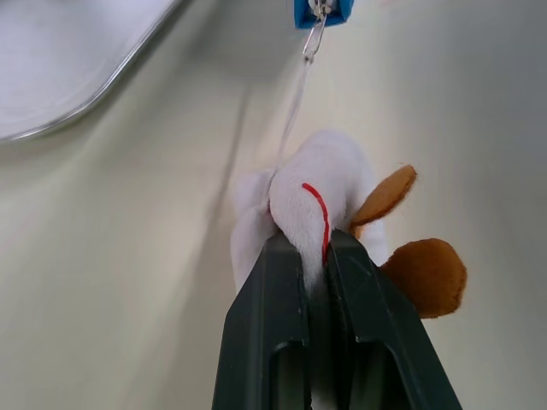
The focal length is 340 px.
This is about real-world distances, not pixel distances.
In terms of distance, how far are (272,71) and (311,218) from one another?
120 mm

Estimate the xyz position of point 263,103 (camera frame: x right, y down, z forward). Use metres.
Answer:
(-0.005, -0.050, 0.168)

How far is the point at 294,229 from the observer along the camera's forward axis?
81mm

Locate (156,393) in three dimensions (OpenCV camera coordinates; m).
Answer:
(-0.037, 0.059, 0.104)

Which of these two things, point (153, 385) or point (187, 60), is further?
point (187, 60)

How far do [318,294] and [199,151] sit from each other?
10.4cm

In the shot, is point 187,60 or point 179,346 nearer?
point 179,346

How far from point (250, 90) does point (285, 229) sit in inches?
4.36

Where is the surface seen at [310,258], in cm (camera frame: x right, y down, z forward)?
(0.8, 1.2, 7.7)

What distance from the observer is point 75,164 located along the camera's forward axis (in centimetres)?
15.7

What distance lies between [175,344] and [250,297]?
0.061 meters

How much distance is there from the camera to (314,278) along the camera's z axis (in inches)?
2.97

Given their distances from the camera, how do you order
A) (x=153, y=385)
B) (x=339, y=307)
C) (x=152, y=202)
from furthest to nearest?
(x=152, y=202)
(x=153, y=385)
(x=339, y=307)

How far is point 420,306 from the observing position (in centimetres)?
7.0

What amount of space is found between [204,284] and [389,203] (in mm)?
73

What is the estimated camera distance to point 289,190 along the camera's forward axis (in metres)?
0.090

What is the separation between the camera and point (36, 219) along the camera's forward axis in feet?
0.464

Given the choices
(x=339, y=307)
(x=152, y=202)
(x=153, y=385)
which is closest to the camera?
(x=339, y=307)

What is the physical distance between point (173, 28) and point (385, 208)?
19.7 cm

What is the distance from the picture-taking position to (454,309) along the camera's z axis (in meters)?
0.068

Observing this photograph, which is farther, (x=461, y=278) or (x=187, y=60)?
(x=187, y=60)

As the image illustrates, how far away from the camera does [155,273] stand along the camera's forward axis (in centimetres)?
12.6

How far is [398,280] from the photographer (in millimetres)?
73
